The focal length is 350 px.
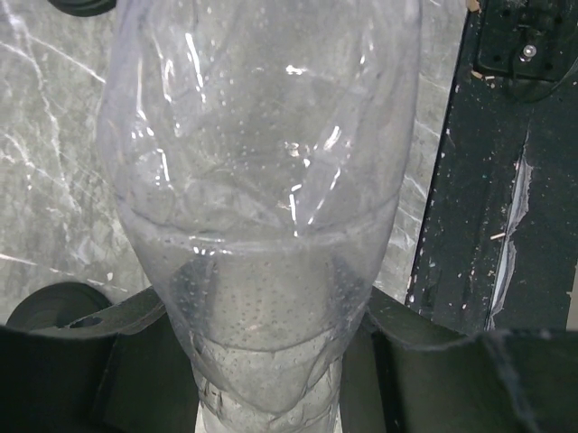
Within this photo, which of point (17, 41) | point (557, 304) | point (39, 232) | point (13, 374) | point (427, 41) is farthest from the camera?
point (17, 41)

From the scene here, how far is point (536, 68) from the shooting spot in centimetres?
28.1

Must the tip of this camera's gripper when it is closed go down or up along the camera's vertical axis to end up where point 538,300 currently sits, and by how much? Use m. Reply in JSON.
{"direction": "down", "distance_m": 0.046}

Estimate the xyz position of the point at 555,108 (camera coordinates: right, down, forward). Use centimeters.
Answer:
(21.7, -8.9, 28.2)

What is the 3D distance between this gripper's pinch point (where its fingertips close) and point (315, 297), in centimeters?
9.1

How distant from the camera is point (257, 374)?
6.0 cm

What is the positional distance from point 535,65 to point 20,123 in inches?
18.47

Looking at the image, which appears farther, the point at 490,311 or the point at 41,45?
the point at 41,45

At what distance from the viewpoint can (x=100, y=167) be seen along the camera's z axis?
33.0 centimetres

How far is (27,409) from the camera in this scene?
0.049 meters

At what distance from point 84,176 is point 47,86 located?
103 millimetres

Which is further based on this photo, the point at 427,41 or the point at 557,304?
the point at 427,41

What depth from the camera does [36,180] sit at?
0.337 m

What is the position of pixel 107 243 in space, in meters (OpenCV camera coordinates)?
(-0.166, 0.022, 0.322)

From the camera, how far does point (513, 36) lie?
11.27 inches

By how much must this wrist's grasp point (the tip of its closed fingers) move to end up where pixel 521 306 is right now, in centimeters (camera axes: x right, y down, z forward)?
(18.7, 5.0, 12.2)

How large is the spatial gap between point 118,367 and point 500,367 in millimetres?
64

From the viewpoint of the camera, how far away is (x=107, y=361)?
0.063 m

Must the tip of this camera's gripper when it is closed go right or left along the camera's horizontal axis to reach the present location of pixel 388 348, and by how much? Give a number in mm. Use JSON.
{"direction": "right", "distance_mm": 23}

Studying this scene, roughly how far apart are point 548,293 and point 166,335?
0.966 ft

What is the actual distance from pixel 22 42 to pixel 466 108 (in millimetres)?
432

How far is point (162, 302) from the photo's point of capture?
0.091 metres

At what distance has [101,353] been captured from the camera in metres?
0.061

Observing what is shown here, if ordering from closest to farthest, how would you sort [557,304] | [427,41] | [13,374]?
[13,374], [557,304], [427,41]

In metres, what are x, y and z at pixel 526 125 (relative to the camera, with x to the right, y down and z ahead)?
(0.194, -0.076, 0.285)

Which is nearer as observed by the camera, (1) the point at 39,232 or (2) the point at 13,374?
(2) the point at 13,374

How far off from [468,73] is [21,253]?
1.431ft
